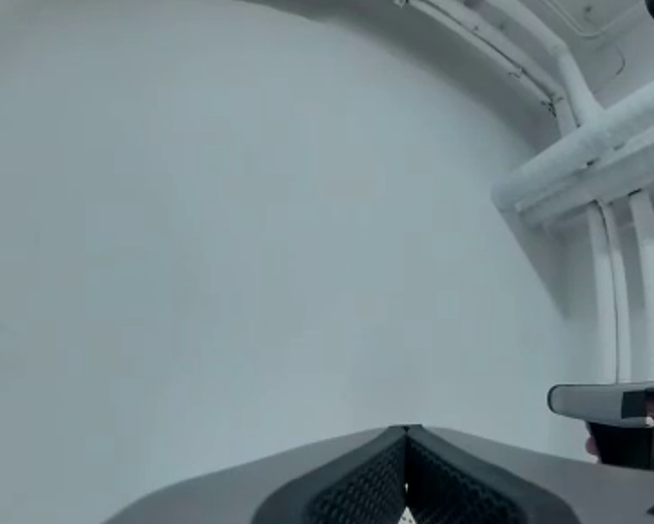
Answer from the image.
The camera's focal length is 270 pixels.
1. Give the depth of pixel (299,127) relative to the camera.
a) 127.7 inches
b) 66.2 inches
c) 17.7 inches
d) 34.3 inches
d
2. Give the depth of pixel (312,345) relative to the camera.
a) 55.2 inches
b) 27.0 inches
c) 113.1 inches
b
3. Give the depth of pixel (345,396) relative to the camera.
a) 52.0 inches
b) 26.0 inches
b
